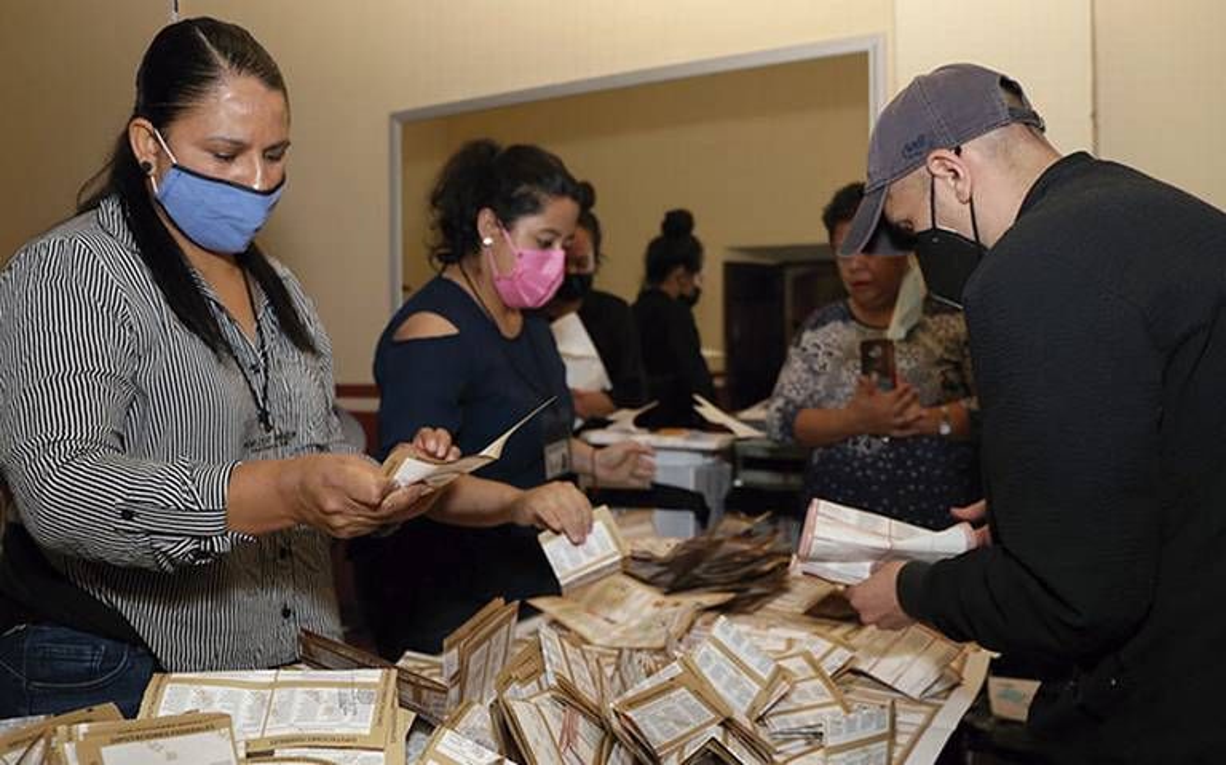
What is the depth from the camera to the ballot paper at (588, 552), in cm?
155.4
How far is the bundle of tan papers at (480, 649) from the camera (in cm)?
132.0
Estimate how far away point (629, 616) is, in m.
1.72
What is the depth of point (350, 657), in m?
1.18
